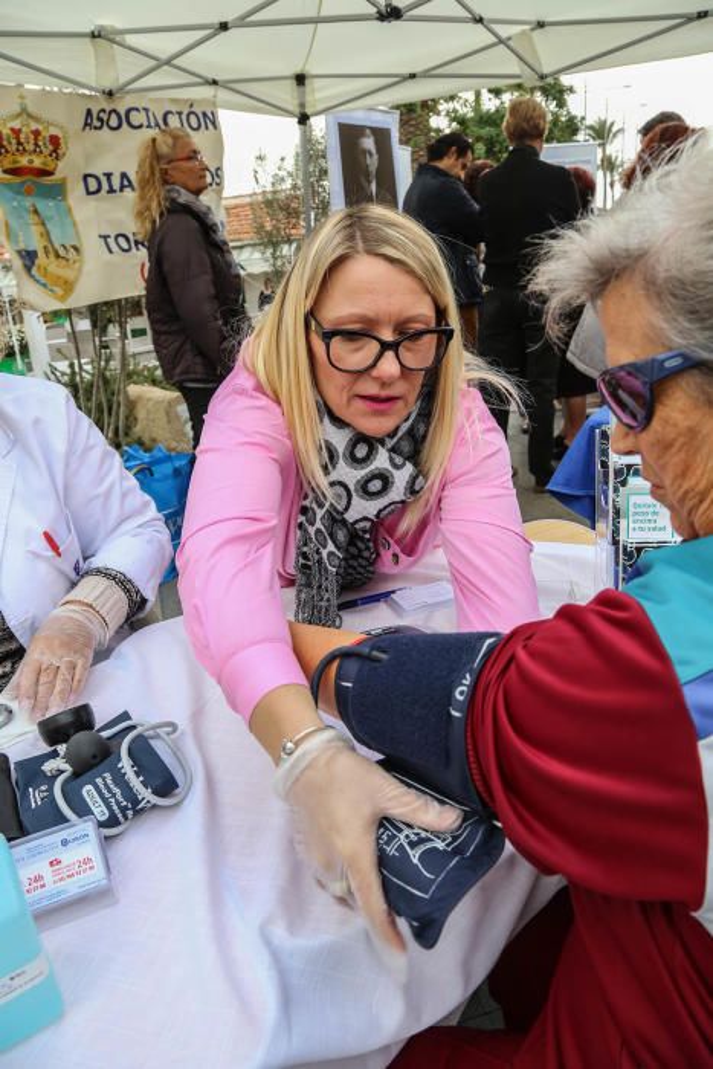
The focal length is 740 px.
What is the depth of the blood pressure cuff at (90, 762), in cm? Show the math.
Opposite edges: (12, 771), (188, 771)
True size parallel to the image plane ≈ 23.7 cm
Size in pixels = 188 - 12 = 176 px
Distance = focal length × true size / size in pixels = 740 × 23.7 / 176 = 99.6 cm
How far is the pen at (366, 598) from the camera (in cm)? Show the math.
Opposite edges: (338, 606), (402, 590)
True size parallel to the image plane ≈ 14.9 cm
Size in pixels = √((402 - 338)² + (606 - 590)²) = 66 px
Distance = focal length × true size / size in pixels = 740 × 14.9 / 66 = 167.1 cm
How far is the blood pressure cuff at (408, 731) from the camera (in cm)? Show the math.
Opposite edges: (475, 633), (475, 810)
True size parallel to the image plane ≈ 20.6 cm
Size in pixels = 810 - 633 = 177 px
Distance = focal length × true size / size in pixels = 740 × 20.6 / 177 = 86.1 cm
